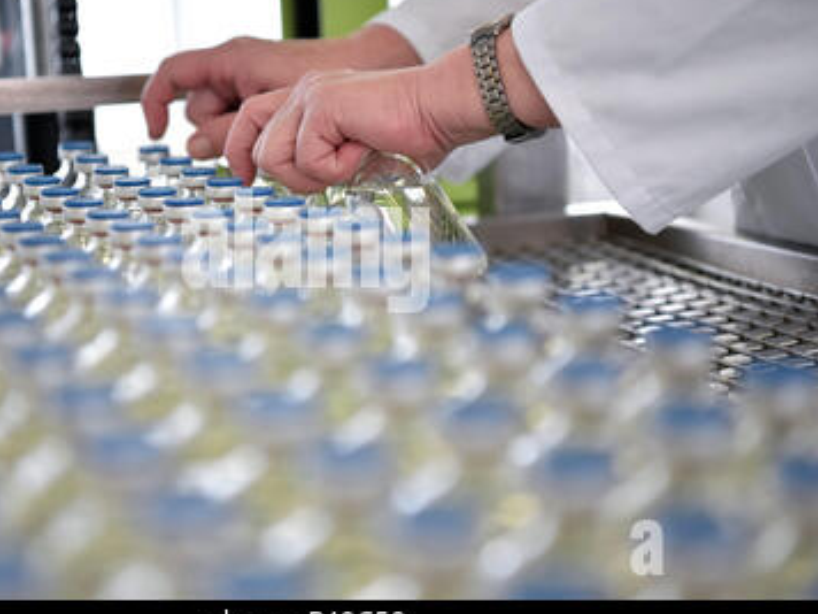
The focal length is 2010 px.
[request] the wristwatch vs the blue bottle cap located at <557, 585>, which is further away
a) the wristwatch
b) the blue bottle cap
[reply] a
